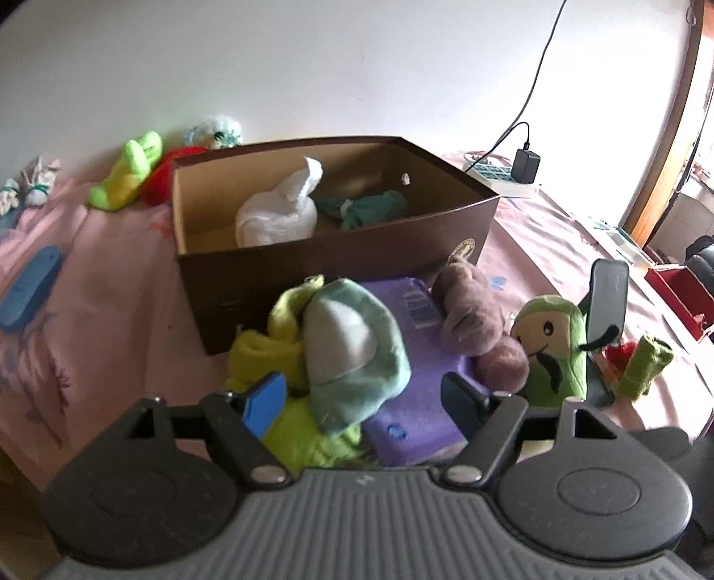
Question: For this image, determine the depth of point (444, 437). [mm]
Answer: 183

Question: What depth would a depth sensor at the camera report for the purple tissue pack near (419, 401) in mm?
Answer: 198

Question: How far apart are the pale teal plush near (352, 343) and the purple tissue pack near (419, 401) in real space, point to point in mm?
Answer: 56

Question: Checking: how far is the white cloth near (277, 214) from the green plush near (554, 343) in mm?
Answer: 295

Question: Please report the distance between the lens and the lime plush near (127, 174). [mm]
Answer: 402

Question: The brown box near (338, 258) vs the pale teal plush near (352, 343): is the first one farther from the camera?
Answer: yes

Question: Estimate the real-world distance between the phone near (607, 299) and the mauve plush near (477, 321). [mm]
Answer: 169

